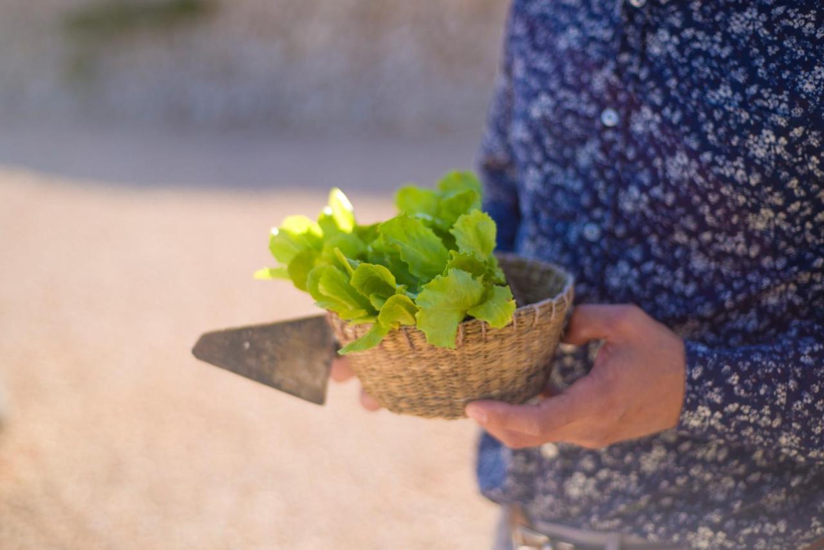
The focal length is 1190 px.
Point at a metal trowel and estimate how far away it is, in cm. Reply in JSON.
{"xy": [276, 355], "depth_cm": 99.5}
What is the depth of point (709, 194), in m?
0.930
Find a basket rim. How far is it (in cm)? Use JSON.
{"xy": [484, 324], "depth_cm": 89.0}
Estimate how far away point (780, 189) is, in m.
0.905
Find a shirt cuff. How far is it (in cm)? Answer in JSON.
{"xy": [705, 393], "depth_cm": 91.1}
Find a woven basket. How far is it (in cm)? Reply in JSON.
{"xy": [474, 351], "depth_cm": 90.9}
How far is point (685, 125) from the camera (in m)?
0.934
